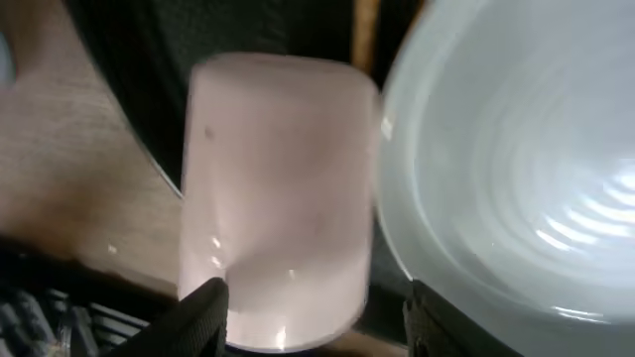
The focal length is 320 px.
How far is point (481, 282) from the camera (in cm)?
14.7
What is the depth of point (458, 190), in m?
0.134
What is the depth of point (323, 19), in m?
0.122
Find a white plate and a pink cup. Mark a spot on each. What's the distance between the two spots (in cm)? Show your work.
White plate: at (516, 178), depth ≈ 12.5 cm
Pink cup: at (278, 188), depth ≈ 9.2 cm
Difference in the image plane ≈ 8.9 cm
Depth difference = 12.5 − 9.2 = 3.3 cm
Distance = √(difference in the image plane² + depth difference²) = √(8.9² + 3.3²) = 9.5 cm
